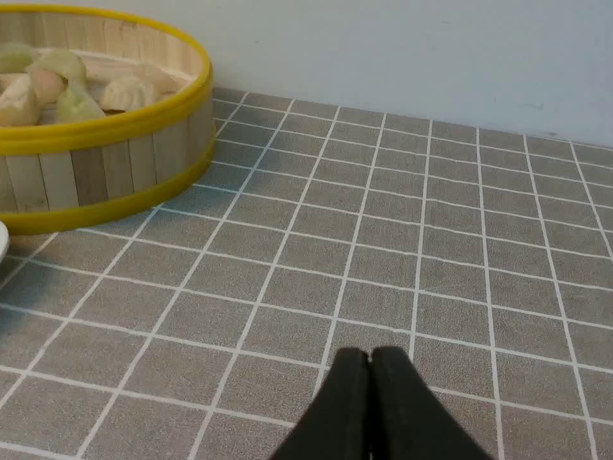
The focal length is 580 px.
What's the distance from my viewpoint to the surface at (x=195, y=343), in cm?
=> Looks like 32.6 cm.
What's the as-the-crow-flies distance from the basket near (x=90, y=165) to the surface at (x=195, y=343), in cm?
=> Close to 14.1 cm.
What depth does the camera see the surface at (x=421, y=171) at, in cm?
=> Estimated at 50.9 cm.
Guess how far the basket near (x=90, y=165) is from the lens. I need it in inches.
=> The basket near (x=90, y=165) sits about 15.1 in away.
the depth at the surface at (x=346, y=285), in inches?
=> It's 14.7 in away.
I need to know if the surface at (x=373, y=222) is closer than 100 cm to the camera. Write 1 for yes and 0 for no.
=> 1
